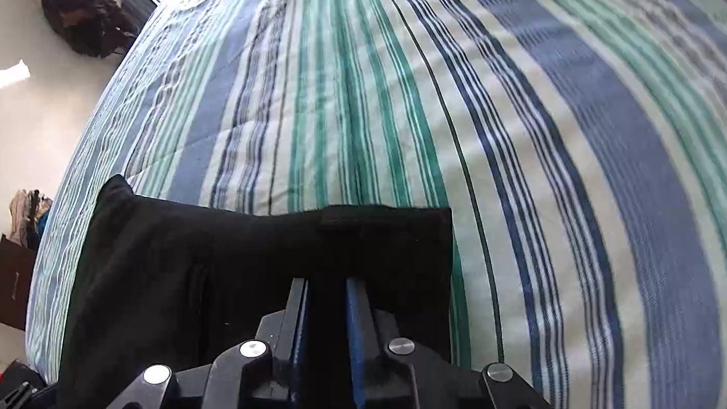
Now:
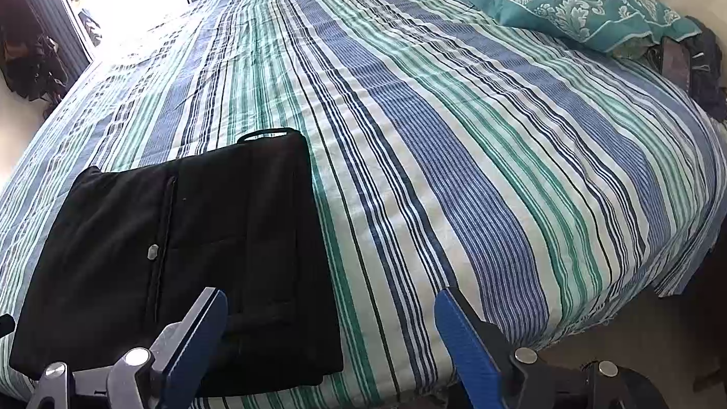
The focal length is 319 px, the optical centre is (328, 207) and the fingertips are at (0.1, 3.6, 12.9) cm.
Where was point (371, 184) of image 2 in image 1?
[546, 270]
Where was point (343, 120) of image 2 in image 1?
[488, 96]
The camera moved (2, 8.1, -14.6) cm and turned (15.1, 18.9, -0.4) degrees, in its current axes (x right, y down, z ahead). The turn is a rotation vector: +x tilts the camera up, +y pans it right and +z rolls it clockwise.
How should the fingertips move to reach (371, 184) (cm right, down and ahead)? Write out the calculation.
Match in image 1: (546, 270)
Lens distortion: significant, but it mostly cancels in the depth
Corrected for the turn = (546, 270) rotated by (-15.1, -18.9, 0.4) degrees = (426, 349)
Shift in y = 349 - 184 = 165 px
Pixels from centre = 349 - 207 = 142 px
Depth = (focal length · move down - pixels from centre · move ahead) / shift = (319 · 8.1 - 142 · (-14.6)) / 165 = (2583.9 - (-2073.2)) / 165 = 4657.1 / 165 = 28.2 cm
Right of the camera = (x - centre x) · depth / focal length = (371 - 328) · 28.2 / 319 = 3.8 cm
Down from the camera = (y - centre y) · depth / focal length = (184 - 207) · 28.2 / 319 = -2.0 cm
From the fingertips = (right, down, depth) - fingertips = (3.8, -2.0, 28.2) - (0.1, 3.6, 12.9) = (3.7, -5.6, 15.3) cm
If I closed now, would that point be between the fingertips? no
